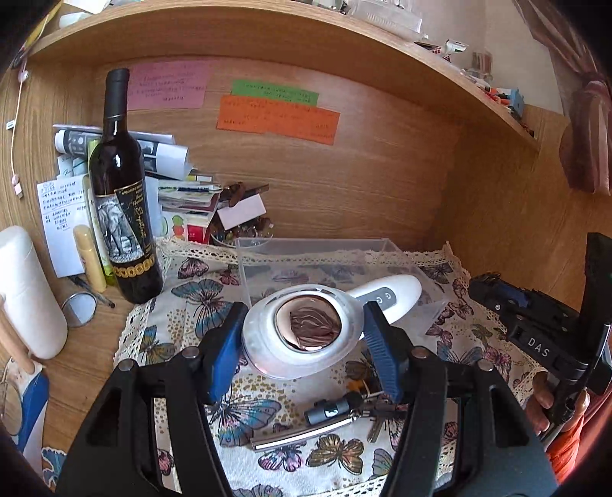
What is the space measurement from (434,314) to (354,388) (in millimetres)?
150

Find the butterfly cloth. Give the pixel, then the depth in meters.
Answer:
[199, 298], 0.278 meters

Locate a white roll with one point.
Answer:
(27, 291)

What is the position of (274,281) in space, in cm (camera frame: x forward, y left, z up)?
(35.2, 4.9, -5.2)

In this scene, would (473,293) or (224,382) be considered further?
(473,293)

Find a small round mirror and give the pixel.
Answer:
(78, 308)

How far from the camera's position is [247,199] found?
0.347 m

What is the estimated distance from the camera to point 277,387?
0.206 m

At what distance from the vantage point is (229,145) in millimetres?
358

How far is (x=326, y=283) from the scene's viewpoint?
372 mm

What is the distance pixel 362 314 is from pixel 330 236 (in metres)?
0.395

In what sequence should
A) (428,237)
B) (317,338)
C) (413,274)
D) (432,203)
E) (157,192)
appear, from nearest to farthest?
(317,338), (157,192), (413,274), (432,203), (428,237)

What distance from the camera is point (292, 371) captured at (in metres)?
0.095

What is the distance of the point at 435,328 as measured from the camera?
0.317 m

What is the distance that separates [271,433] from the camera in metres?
0.164

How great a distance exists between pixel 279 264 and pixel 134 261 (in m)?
0.228

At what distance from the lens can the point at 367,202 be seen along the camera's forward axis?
0.479 metres

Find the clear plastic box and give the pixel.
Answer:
(268,247)

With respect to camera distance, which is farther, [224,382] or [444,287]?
[444,287]

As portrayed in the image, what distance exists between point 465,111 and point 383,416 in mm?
464

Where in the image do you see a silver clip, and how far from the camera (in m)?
(306, 432), 0.164 m

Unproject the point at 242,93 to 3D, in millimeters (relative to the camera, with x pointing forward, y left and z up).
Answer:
(313, 103, 250)

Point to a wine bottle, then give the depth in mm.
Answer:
(122,199), 186 mm
